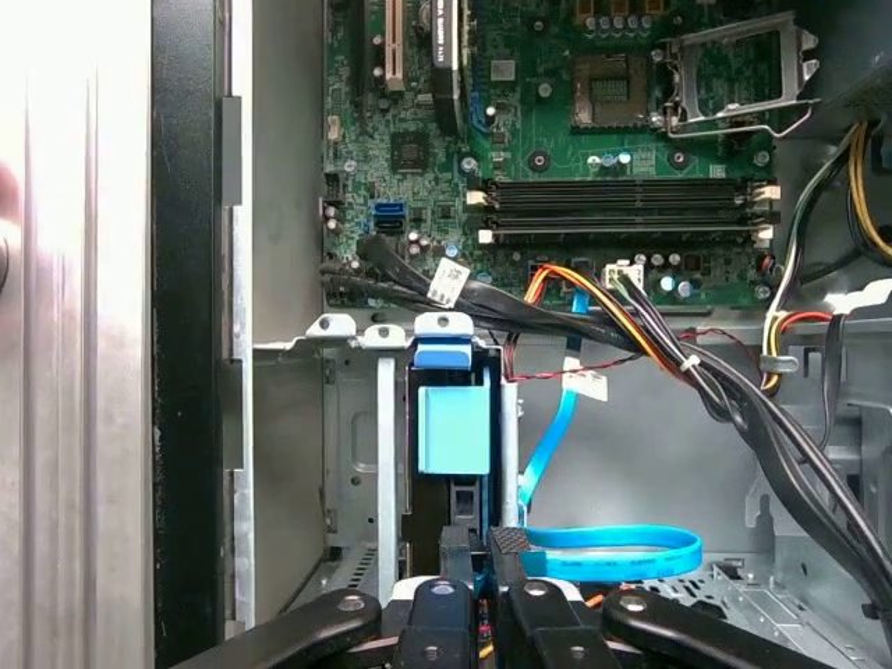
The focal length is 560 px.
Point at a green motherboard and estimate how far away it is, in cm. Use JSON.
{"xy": [559, 140], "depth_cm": 30.1}
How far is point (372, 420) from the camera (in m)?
0.322
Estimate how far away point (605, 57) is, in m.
0.297
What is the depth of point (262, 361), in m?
0.176
